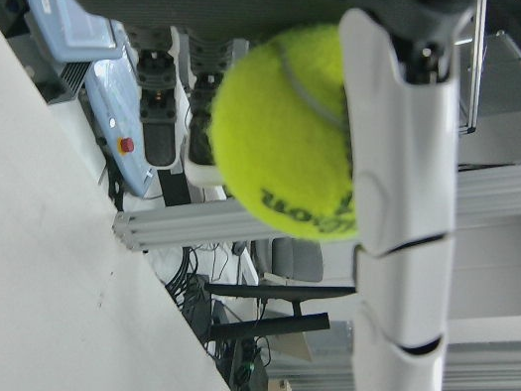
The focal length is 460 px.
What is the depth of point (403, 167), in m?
0.08
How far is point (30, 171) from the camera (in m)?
0.48
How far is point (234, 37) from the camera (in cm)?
10.5
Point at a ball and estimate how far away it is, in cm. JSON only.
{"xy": [279, 125], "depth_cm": 10.0}
